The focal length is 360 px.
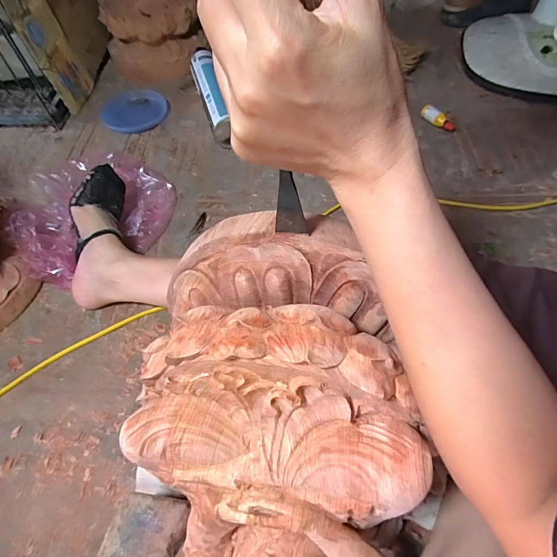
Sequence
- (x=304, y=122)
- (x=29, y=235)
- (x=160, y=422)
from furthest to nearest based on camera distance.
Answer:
1. (x=29, y=235)
2. (x=160, y=422)
3. (x=304, y=122)

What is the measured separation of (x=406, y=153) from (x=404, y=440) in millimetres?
165

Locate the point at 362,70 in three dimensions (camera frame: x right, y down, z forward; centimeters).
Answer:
(3.4, -8.3, 14.6)

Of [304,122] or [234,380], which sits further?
[234,380]

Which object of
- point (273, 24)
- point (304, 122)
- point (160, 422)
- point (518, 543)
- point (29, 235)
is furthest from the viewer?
point (29, 235)

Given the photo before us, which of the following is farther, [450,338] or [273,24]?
[450,338]

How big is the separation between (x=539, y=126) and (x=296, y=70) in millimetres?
812

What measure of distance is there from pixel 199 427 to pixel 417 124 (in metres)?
0.705

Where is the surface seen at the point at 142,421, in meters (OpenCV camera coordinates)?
(-0.099, 0.104, 0.264)

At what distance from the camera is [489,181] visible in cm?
64.2

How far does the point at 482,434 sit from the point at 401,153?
0.146 metres

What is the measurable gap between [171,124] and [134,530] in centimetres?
71.6

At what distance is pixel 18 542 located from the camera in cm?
39.5

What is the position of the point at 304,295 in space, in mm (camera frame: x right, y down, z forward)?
(19, 12, 271)

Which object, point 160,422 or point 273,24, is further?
point 160,422

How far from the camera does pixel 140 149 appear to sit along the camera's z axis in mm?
729

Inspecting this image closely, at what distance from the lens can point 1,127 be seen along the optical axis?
776 mm

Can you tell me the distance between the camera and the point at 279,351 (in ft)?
0.718

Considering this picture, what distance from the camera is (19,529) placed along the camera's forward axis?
0.401 meters

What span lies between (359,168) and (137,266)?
0.398 m

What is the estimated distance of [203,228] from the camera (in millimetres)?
613

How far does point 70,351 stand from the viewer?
19.84 inches

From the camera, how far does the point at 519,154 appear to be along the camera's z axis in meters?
0.676
